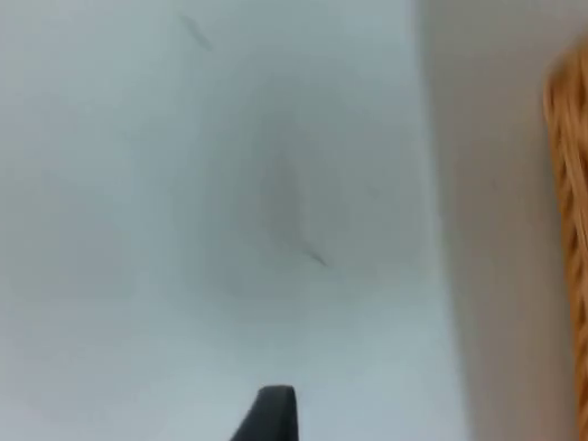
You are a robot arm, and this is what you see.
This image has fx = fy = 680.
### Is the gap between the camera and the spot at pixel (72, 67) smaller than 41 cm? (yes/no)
yes

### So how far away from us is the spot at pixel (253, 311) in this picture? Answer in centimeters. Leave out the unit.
19.8

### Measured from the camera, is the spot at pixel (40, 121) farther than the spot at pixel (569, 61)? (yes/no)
no

